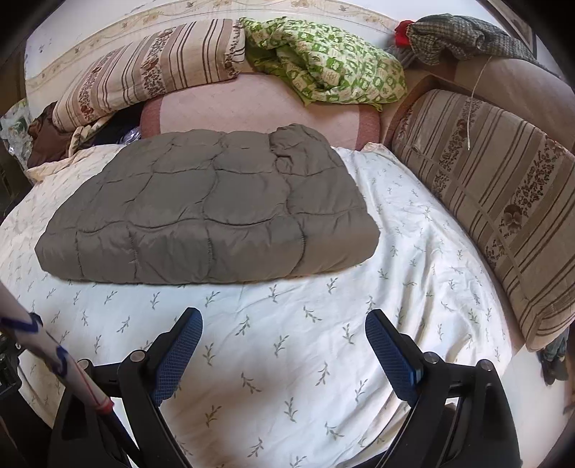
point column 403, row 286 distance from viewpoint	281 millimeters
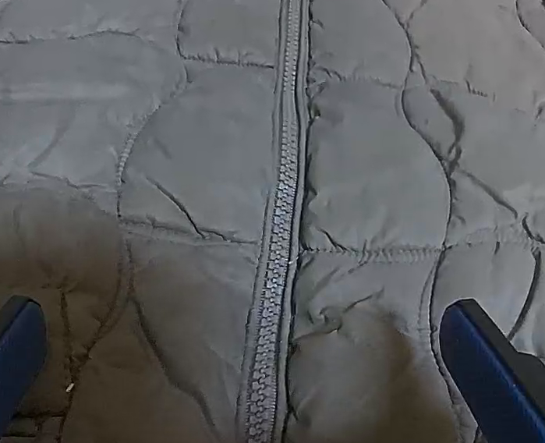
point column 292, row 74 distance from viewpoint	206 millimeters
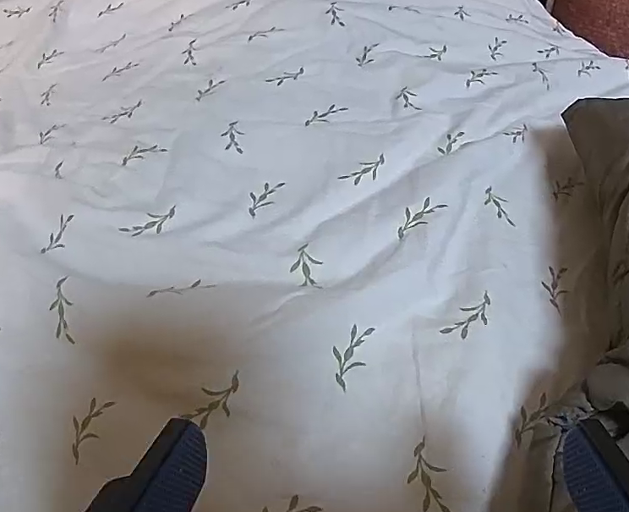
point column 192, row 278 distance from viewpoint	212 millimeters
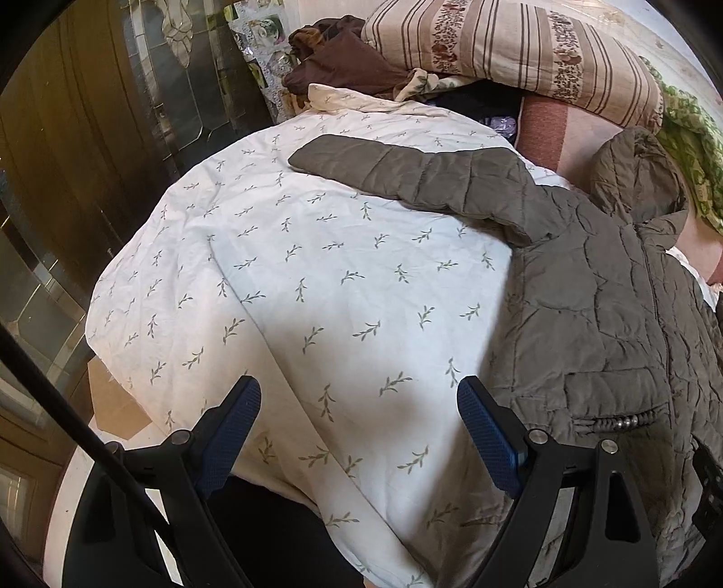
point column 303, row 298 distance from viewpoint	250 millimeters
